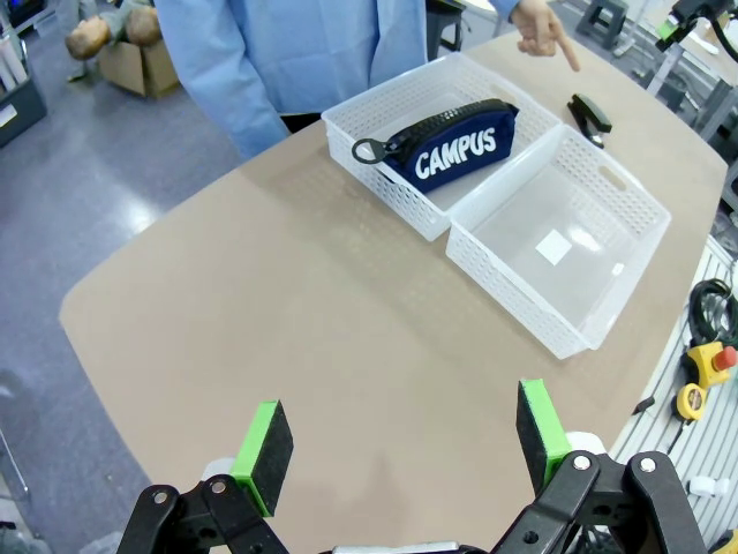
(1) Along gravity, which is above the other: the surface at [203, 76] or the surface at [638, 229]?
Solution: the surface at [203, 76]
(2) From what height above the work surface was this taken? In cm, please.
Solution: approx. 42.7 cm
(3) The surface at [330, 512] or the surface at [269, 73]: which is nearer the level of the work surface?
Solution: the surface at [330, 512]
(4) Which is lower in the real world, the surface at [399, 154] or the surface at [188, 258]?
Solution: the surface at [188, 258]
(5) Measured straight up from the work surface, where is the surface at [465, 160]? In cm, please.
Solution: approx. 2.1 cm
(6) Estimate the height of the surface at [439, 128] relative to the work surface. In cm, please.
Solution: approx. 8.8 cm
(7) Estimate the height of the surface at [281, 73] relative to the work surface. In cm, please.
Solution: approx. 3.9 cm
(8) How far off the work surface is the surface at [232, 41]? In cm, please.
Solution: approx. 11.8 cm
